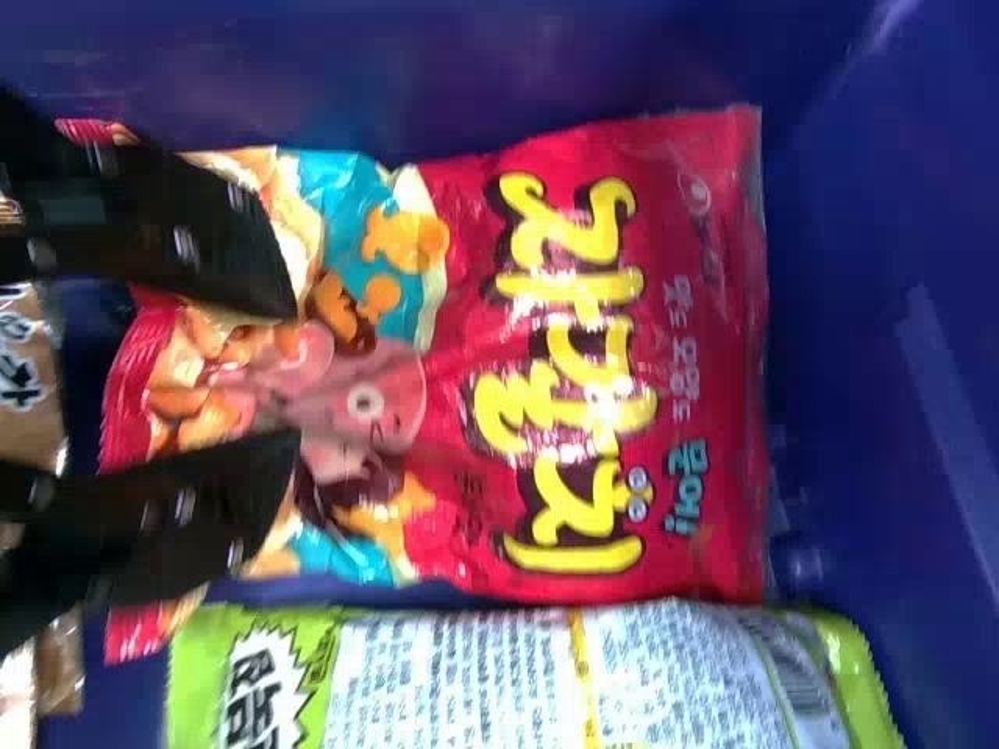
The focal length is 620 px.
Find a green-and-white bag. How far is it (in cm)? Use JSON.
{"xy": [533, 681], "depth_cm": 17.8}
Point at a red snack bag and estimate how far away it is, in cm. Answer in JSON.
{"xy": [626, 376], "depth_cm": 19.7}
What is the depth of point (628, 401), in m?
0.197
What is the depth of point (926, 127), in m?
0.174
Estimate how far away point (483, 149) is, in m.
0.218
